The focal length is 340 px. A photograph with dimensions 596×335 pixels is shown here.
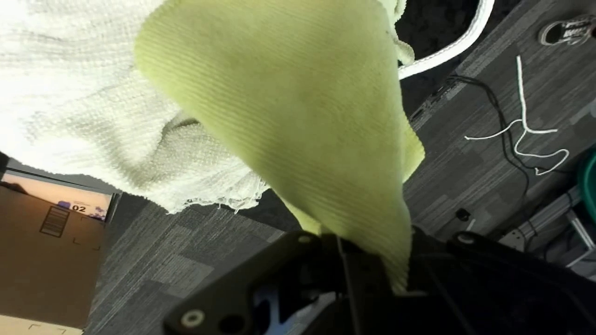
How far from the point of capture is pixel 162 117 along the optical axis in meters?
0.281

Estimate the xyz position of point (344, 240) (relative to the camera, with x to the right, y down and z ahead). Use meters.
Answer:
(0.016, 0.025, 0.122)

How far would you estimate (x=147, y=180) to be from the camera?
29.2 centimetres

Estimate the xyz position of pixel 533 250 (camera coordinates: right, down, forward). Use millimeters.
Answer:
(1553, 537, 2272)

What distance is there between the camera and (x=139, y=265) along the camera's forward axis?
1.697 meters

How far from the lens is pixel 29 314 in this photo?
0.558m

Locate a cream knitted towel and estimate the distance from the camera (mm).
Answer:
(103, 93), 243 mm

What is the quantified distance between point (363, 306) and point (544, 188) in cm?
251.8

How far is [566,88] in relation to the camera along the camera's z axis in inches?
65.30

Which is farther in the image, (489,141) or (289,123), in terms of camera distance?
(489,141)

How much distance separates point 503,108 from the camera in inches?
64.79

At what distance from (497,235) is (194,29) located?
2592 millimetres

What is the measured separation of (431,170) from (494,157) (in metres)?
0.363

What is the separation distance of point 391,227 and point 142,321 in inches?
88.03

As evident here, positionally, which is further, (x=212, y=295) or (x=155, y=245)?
(x=155, y=245)

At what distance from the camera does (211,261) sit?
5.895 ft

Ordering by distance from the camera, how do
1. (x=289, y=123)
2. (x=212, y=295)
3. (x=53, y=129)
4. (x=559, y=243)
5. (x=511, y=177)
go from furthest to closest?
(x=559, y=243)
(x=511, y=177)
(x=53, y=129)
(x=289, y=123)
(x=212, y=295)

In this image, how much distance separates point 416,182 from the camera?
5.973 ft
